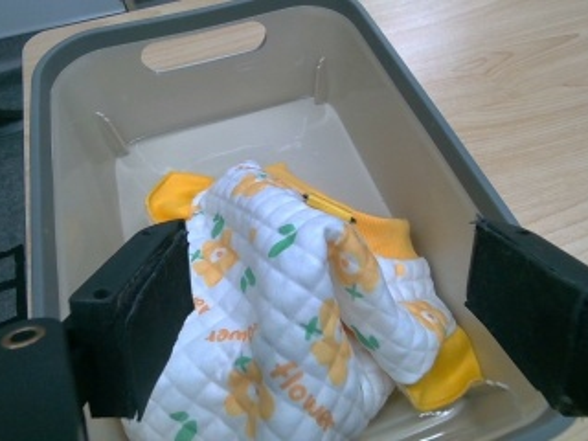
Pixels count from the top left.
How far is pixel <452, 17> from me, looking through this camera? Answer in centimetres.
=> About 37.9 centimetres.
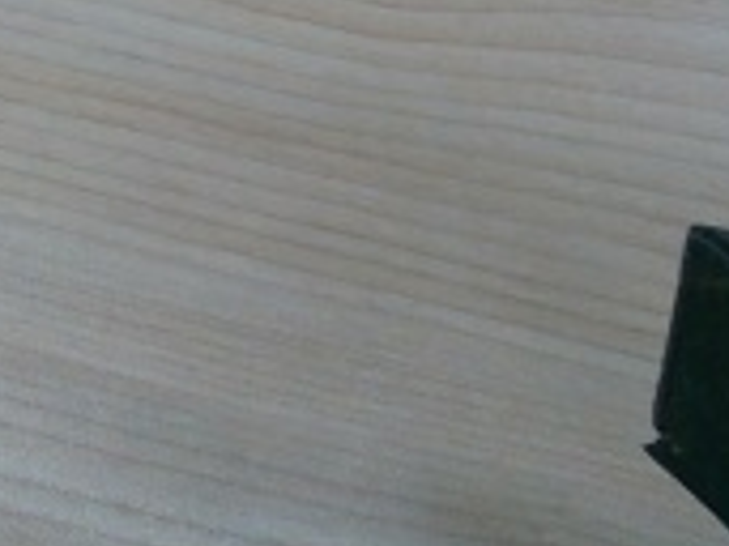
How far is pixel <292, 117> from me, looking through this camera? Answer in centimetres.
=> About 16.2 centimetres.
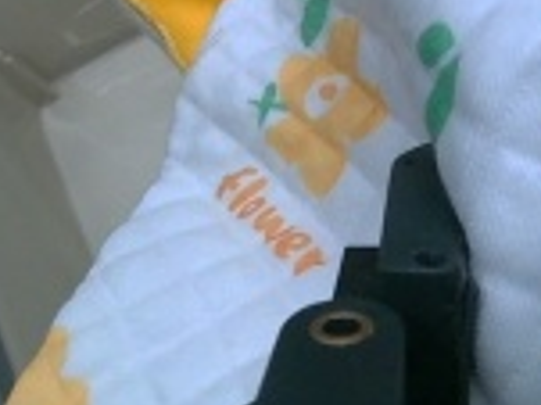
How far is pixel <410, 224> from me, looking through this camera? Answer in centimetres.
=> About 8.2 centimetres.
